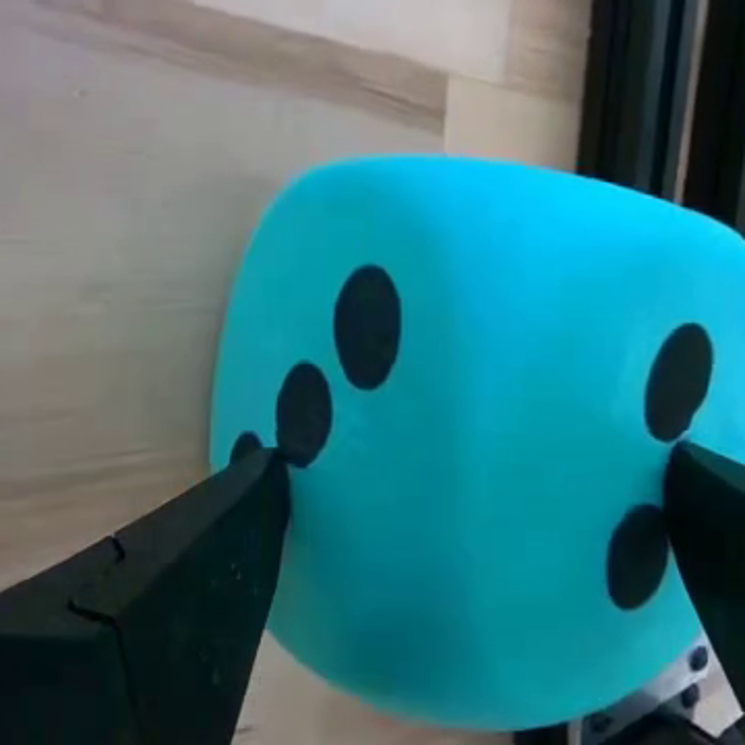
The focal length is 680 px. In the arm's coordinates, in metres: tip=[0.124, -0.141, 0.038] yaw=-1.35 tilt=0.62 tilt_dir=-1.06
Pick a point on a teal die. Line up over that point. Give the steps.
Teal die: at (501, 448)
Spot straight below the gripper: (488, 483)
Offset right in the image ≈ -0.013 m
Offset up in the image ≈ 0.013 m
Image right, in the arm's axes = (cos(yaw), sin(yaw)) = (cos(-1.35), sin(-1.35)) = (0.219, -0.976)
Image up, in the arm's axes = (-sin(yaw), cos(yaw)) = (0.976, 0.219)
Move = offset right * image right + offset up * image up = -0.013 * (0.219, -0.976) + 0.013 * (0.976, 0.219) = (0.010, 0.016) m
Goal = tip + move = (0.124, -0.141) + (0.010, 0.016) = (0.134, -0.125) m
Length of the move = sqrt(0.010^2 + 0.016^2) = 0.019 m
Lined up before the move (within 0.02 m)? 0.019 < 0.02, so yes
